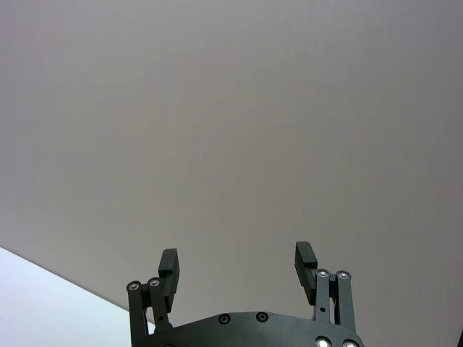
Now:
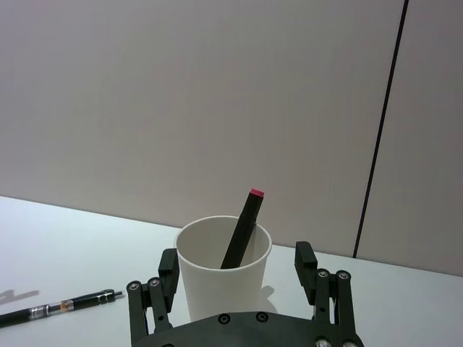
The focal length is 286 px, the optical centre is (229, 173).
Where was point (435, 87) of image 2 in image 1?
out of view
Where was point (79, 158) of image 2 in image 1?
[77, 208]
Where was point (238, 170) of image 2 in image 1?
[272, 273]
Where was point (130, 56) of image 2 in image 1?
[172, 105]
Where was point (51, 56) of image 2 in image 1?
[87, 89]
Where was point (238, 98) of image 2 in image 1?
[292, 180]
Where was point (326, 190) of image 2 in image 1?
[397, 336]
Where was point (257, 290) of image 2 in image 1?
out of view
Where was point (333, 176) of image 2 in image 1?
[412, 317]
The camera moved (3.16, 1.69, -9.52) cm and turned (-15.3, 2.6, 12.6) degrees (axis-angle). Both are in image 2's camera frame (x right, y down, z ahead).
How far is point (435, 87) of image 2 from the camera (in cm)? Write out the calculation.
Match in image 1: out of view, so can't triangulate
Depth by eye ≈ 31.4 cm
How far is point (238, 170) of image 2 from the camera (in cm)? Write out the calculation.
Match in image 1: (272, 273)
Lens distortion: small
Without the rotation = (272, 273) rotated by (15.3, -2.6, -12.6) degrees = (269, 184)
Parallax in x = 269 - 238 = 31 px
Pixels from centre = 269 - 229 = 40 px
Depth = (focal length * move right - pixels from centre * move ahead) / parallax = (286 * 3.16 - 40 * (-9.52)) / 31 = (903.76 - (-380.8)) / 31 = 1284.56 / 31 = 41.4 cm
